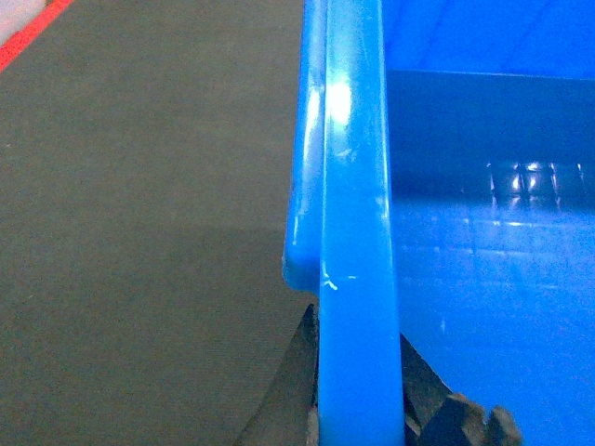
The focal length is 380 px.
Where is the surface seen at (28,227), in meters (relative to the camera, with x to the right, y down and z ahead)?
(-0.297, -0.005, 0.400)

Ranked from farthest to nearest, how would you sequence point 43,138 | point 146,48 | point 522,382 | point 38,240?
point 146,48 > point 43,138 > point 38,240 > point 522,382

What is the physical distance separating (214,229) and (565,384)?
0.325 m

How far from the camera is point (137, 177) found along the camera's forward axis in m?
0.450

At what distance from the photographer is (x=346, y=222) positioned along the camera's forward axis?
0.073 meters

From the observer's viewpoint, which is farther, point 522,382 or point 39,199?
point 39,199

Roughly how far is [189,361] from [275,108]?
0.347 meters

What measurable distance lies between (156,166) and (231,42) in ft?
0.937

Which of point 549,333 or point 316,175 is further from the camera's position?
point 549,333

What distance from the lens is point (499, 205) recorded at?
0.849 feet

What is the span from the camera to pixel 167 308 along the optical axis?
347 mm

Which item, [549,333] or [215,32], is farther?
[215,32]

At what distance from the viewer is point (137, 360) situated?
320mm

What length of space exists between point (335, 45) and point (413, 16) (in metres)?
0.175

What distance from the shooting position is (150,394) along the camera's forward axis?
0.998 ft

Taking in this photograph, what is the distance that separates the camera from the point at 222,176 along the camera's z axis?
0.445m

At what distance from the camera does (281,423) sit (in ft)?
0.195

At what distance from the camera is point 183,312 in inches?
13.55

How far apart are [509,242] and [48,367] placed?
1.224 feet

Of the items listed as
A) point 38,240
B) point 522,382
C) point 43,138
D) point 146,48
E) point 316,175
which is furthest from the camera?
point 146,48

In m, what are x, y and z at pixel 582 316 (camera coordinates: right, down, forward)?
(0.171, 0.053, 0.232)

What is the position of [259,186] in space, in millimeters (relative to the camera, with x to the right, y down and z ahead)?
(-53, -52, 430)

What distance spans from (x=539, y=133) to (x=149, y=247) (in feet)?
1.188
